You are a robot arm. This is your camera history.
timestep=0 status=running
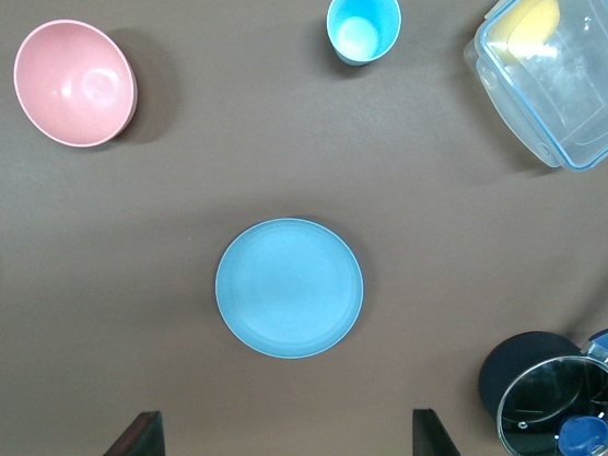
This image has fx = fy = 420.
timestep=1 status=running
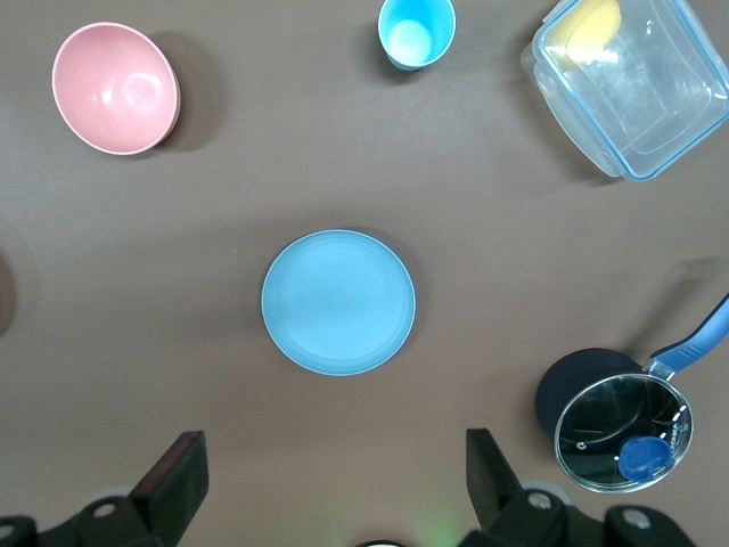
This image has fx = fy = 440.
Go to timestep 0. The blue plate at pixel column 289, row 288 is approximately 20 centimeters in width.
